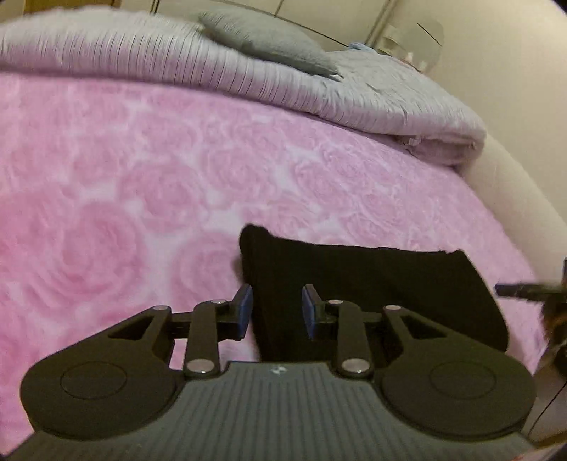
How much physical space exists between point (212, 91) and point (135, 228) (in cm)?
45.5

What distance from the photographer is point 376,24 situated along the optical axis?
5.381 feet

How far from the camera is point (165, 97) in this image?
47.2 cm

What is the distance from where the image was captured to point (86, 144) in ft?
0.984

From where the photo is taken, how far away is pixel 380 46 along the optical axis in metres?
1.647

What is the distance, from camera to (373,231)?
431 millimetres

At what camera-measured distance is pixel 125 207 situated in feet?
0.859

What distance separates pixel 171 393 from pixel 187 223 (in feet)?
0.832

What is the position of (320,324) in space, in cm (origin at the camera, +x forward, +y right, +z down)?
(9.9, 1.7, 3.9)

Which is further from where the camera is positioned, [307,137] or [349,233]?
[307,137]

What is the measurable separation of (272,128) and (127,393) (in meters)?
0.561

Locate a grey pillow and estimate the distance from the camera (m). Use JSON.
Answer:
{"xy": [269, 38], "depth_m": 0.575}

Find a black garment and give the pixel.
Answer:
(372, 283)

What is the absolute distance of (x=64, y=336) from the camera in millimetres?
143

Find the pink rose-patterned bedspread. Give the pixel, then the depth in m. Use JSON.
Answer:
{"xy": [141, 184], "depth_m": 0.296}

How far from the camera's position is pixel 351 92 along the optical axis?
702mm

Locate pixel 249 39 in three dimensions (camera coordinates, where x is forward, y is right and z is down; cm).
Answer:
(54.7, -7.4, -47.7)

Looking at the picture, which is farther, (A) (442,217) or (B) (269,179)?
(A) (442,217)

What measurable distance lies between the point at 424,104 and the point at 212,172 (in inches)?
32.36

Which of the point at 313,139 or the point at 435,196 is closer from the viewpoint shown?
the point at 313,139

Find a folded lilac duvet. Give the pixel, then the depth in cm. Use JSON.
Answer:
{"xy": [247, 74], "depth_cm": 55.7}
